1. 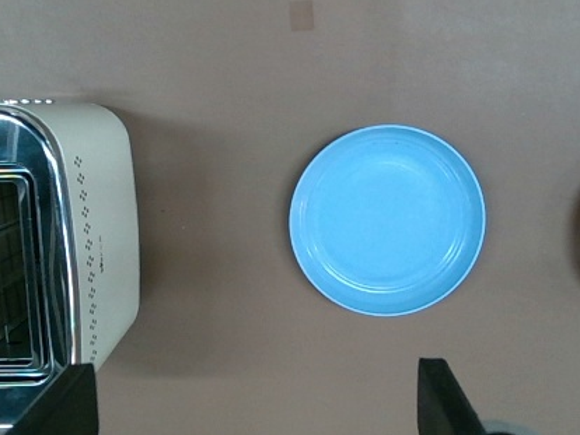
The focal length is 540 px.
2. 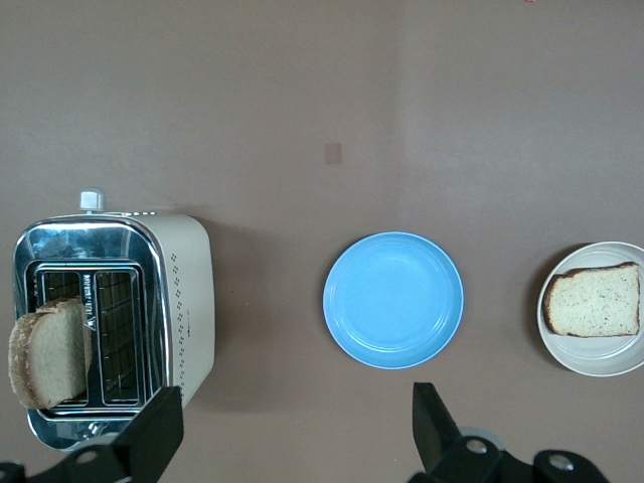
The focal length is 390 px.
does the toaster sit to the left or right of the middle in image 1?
left

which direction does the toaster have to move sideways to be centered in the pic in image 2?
right

